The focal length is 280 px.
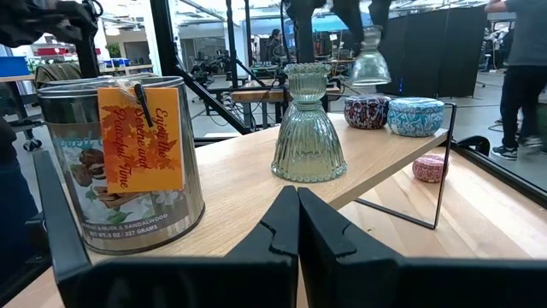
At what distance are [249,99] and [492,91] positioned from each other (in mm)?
3967

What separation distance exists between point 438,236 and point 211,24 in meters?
3.342

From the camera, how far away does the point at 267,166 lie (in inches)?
10.61

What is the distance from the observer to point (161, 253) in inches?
6.07

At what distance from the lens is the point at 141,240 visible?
6.00 inches

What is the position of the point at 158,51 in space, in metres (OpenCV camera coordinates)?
(-0.294, -0.265, 0.714)

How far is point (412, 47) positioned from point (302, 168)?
4280 mm

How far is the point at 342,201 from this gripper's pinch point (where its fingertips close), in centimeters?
11.1

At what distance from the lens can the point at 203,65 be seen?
2.103 m

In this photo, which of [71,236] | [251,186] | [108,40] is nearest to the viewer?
[71,236]

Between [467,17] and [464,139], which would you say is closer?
[464,139]

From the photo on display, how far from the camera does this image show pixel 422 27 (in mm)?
3717

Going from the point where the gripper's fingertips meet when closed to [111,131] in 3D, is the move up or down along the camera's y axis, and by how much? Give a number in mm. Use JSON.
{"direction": "up", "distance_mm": 29}

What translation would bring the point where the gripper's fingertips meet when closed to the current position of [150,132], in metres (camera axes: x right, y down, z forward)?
(-0.067, -0.029, 0.020)

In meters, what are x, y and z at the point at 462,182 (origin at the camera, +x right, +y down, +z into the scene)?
(0.368, 0.054, 0.533)

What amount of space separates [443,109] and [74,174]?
0.364 meters

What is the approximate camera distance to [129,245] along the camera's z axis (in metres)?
0.152

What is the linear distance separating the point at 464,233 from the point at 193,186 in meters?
0.395

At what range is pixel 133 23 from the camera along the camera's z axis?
10.650 feet

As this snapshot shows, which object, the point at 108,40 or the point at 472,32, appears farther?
the point at 472,32

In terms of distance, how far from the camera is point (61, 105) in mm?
127

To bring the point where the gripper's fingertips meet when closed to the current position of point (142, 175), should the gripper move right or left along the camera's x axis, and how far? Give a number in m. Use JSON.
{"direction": "left", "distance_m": 0.073}

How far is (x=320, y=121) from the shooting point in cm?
24.3

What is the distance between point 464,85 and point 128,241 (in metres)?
4.674

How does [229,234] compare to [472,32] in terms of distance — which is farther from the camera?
[472,32]

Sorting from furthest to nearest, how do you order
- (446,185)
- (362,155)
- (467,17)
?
1. (467,17)
2. (446,185)
3. (362,155)

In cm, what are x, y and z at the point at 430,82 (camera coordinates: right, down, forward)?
(219.4, -99.8, 383.5)
